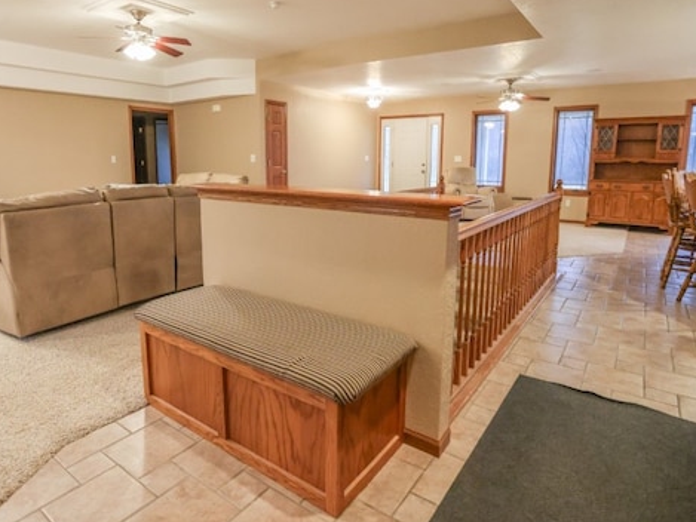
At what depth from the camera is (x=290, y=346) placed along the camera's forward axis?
72.3 inches

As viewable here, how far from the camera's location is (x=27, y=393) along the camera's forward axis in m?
2.44

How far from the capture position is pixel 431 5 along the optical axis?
177 inches

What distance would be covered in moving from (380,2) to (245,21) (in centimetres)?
156

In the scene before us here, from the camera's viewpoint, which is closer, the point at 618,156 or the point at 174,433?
the point at 174,433

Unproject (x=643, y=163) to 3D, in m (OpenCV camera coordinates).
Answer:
(5.13, -1.71, 8.27)

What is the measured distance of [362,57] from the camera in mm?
5875

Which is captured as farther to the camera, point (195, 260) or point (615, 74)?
point (615, 74)

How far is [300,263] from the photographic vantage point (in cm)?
234

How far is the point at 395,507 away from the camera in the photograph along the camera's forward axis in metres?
1.79

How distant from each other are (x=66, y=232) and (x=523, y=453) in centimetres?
319

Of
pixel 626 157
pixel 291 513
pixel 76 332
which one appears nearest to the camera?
pixel 291 513

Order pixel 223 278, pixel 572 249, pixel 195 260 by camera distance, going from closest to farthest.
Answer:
pixel 223 278, pixel 195 260, pixel 572 249

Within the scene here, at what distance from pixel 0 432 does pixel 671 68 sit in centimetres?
860

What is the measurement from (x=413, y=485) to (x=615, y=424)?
1164 millimetres

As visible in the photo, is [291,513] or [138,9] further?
[138,9]

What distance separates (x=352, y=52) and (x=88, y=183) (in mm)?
4866

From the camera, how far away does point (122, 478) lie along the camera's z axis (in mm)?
1869

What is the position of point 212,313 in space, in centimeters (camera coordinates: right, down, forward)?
(-65, 25, 218)

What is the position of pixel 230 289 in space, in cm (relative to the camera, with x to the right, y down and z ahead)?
(-68, 16, 259)

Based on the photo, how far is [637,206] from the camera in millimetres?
8128

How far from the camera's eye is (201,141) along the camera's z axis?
8.11 m

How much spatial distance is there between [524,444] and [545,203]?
2470 mm
